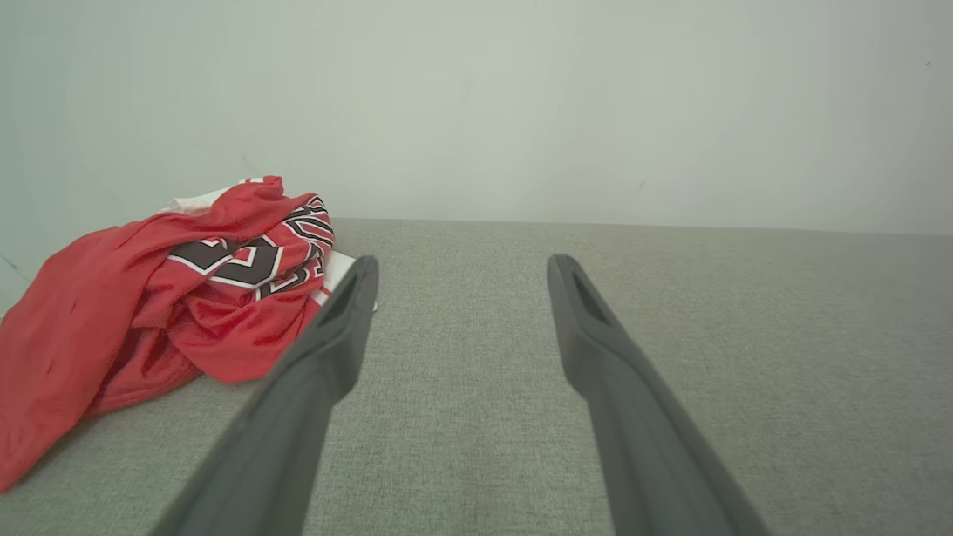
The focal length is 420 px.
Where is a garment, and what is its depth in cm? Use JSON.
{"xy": [117, 316], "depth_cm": 23.2}
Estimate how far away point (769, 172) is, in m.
0.622
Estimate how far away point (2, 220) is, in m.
0.651
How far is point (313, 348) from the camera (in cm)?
8.1
